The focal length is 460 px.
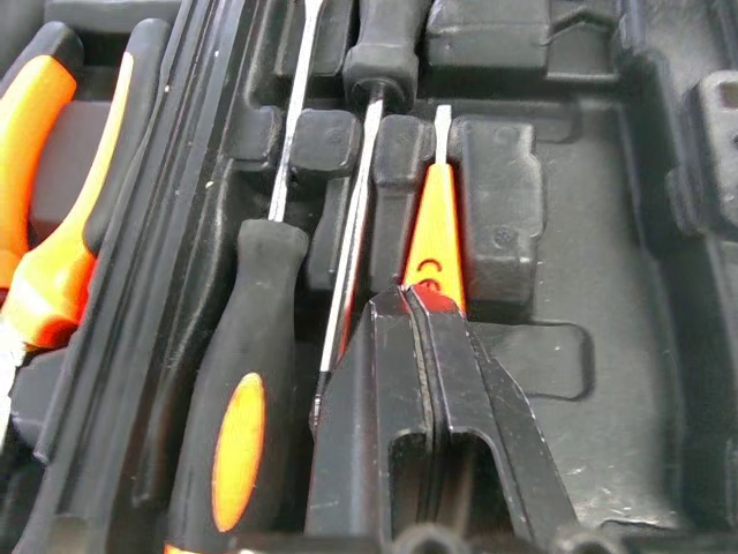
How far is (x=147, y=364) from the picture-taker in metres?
0.103

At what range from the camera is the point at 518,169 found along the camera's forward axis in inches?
4.48

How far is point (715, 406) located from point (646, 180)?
0.195 ft

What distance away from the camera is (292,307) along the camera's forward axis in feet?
0.364

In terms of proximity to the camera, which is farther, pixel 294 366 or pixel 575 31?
pixel 575 31

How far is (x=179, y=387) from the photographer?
0.107m

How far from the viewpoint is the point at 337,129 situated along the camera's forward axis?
12.2 centimetres

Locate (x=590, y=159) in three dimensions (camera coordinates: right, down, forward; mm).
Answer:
(64, -34, 131)

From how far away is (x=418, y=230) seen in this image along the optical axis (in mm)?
115

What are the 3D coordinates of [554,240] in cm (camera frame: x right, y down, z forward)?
(5.1, -1.1, 12.5)

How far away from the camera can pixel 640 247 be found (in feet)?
0.397

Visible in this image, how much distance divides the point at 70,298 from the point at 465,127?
0.355 ft

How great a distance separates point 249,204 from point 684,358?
0.117 meters

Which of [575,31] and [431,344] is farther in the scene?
[575,31]

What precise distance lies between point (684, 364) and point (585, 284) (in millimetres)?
29

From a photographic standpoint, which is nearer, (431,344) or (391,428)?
(391,428)

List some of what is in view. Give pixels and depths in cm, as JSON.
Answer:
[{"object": "slim orange tester screwdriver", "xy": [435, 230], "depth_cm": 11.3}]

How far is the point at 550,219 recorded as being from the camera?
0.127 m
